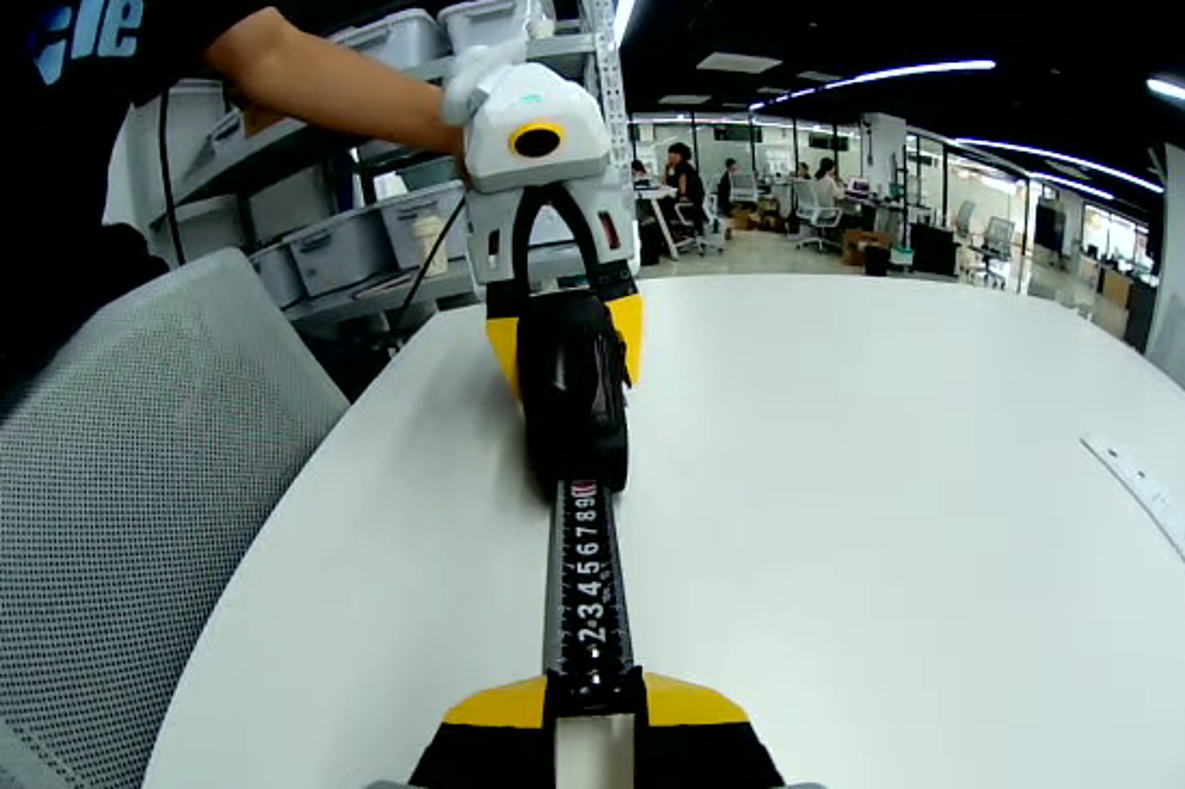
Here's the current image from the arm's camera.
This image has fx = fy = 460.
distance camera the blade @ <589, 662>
0.125 m
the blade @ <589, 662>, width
0.024 m
